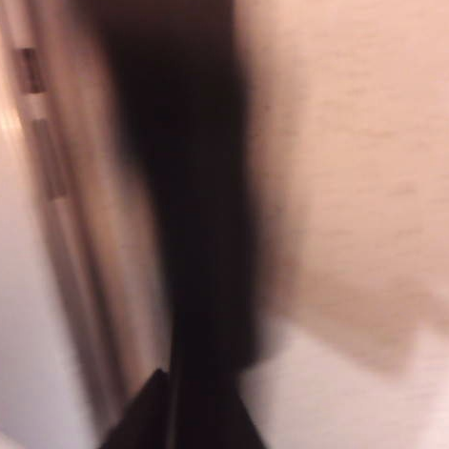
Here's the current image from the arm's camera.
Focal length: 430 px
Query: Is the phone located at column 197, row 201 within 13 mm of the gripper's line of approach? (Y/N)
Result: N
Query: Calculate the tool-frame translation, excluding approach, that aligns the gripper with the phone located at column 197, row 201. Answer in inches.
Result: left 0.1 in, then up 1.0 in
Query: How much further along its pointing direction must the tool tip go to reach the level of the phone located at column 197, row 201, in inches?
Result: 1.5 in
